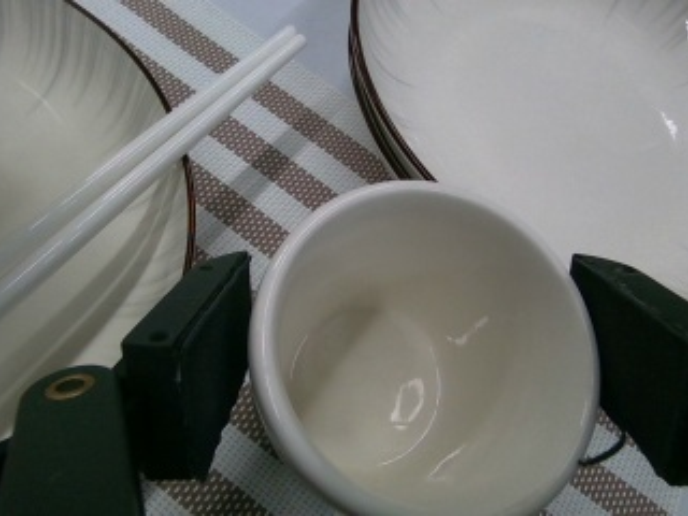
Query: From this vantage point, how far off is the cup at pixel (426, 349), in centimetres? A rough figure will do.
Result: 11 cm.
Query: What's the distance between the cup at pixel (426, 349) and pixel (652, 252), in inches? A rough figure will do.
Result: Around 4 in, point to point.
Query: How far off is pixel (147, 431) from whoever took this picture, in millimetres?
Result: Maybe 68 mm.
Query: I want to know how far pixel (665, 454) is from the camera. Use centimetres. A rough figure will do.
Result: Roughly 7 cm from the viewpoint.
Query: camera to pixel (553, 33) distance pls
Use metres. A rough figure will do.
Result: Maybe 0.20 m.
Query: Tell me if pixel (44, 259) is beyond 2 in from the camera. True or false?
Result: True.
